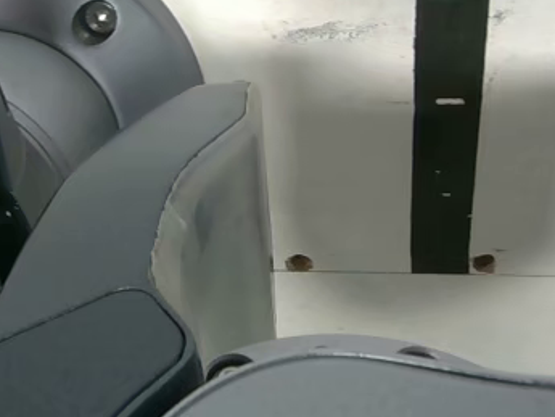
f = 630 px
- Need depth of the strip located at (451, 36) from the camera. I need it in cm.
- From the lens, the strip located at (451, 36) is about 17.7cm away.
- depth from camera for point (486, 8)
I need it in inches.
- Seen from the camera, point (486, 8) lies at a depth of 6.7in.
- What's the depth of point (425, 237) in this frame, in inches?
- Looking through the camera, point (425, 237) is about 8.7in away.
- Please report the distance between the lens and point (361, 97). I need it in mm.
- Point (361, 97) has a depth from the camera of 191mm.
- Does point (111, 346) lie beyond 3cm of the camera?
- Yes
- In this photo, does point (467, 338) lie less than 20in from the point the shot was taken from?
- Yes
